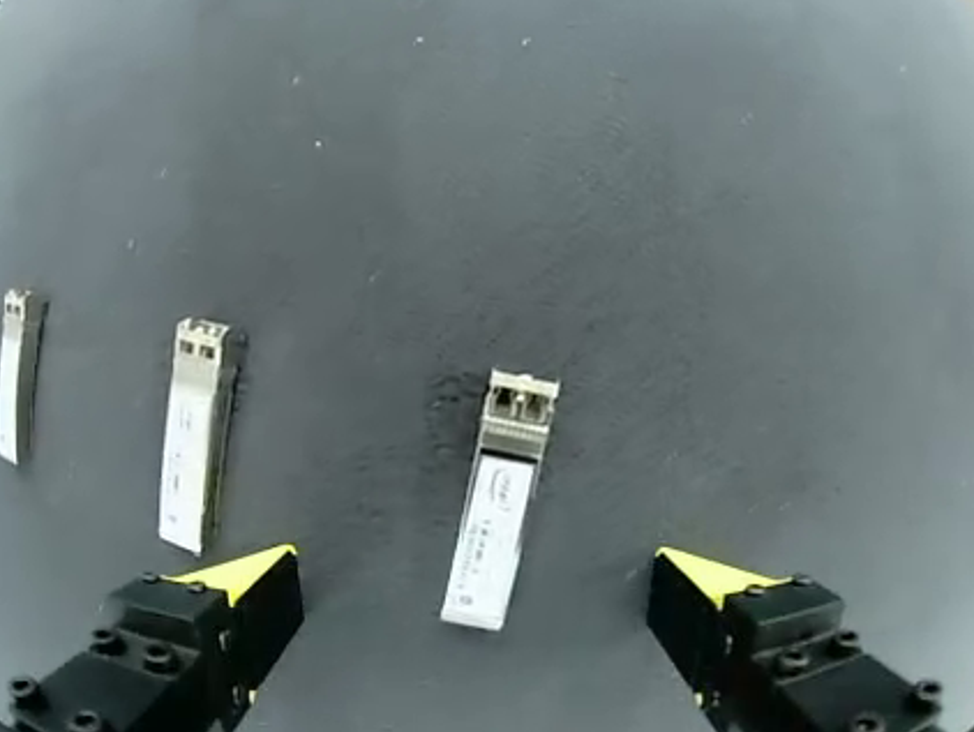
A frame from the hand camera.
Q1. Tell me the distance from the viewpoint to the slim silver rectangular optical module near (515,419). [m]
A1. 0.099 meters

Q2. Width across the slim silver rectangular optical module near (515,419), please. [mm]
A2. 14 millimeters

